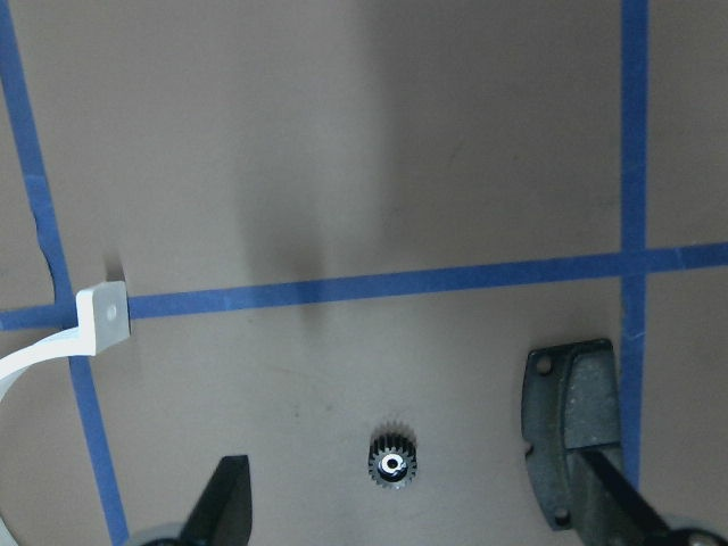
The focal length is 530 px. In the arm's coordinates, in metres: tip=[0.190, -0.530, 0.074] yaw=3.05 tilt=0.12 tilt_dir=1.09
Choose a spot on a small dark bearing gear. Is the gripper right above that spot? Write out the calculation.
Small dark bearing gear: pixel (393, 455)
Where the gripper would land: (402, 370)
Offset right in the picture ≈ -0.005 m
Offset up in the picture ≈ -0.041 m
Picture right, in the arm's axes = (cos(yaw), sin(yaw)) = (cos(3.05), sin(3.05)) = (-0.996, 0.091)
Picture up, in the arm's axes = (-sin(yaw), cos(yaw)) = (-0.091, -0.996)
Move = offset right × picture right + offset up × picture up = -0.005 × (-0.996, 0.091) + (-0.041) × (-0.091, -0.996) = (0.009, 0.040) m
New position = tip + move = (0.190, -0.530) + (0.009, 0.040) = (0.199, -0.490) m
Length of the move = √(0.009² + 0.040²) = 0.041 m
Lined up (within 0.02 m)? 0.041 ≥ 0.02, so no
